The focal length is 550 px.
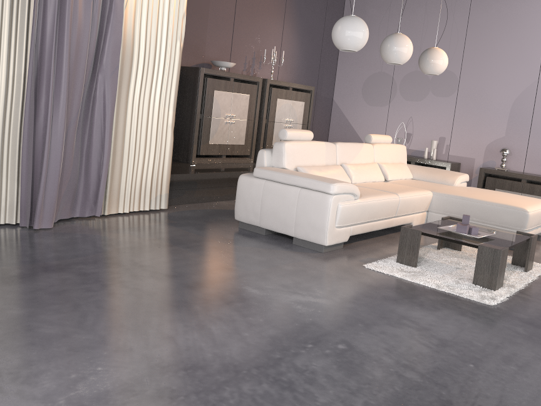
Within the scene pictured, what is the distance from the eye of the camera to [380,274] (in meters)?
3.76

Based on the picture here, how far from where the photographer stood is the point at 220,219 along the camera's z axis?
16.0 feet

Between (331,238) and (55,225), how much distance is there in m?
2.03

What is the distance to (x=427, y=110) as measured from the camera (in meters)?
7.91

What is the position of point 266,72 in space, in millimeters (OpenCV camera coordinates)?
(-55, -1776, 7483)

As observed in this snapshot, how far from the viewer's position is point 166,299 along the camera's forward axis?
9.39 ft

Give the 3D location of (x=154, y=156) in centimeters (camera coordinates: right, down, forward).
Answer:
(-101, -40, 478)

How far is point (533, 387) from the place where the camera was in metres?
2.37

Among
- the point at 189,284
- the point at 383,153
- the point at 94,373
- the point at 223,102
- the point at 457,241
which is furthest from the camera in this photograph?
the point at 223,102

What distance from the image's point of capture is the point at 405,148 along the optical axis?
21.0ft

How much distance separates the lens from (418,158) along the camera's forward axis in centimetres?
763

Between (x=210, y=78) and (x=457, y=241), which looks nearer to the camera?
(x=457, y=241)

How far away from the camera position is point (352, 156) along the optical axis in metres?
5.44

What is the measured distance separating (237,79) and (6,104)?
3428mm

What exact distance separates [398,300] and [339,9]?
6372 millimetres

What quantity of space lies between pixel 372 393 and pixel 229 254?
184 centimetres

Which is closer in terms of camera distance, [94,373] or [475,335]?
[94,373]

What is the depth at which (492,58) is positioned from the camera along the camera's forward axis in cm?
731

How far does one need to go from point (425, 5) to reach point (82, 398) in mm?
7434

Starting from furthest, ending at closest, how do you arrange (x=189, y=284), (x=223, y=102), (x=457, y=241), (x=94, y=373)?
1. (x=223, y=102)
2. (x=457, y=241)
3. (x=189, y=284)
4. (x=94, y=373)

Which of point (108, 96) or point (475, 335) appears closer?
point (475, 335)

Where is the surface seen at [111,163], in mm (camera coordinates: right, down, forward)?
(-1280, -316, 4433)

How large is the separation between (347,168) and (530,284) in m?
1.89
